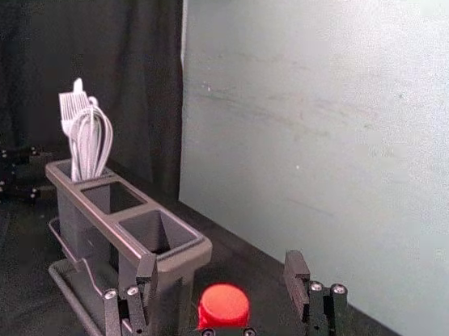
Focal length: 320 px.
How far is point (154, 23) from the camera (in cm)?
93.6
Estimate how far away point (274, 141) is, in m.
0.81
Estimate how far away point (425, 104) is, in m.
0.57
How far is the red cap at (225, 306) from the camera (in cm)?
19.1
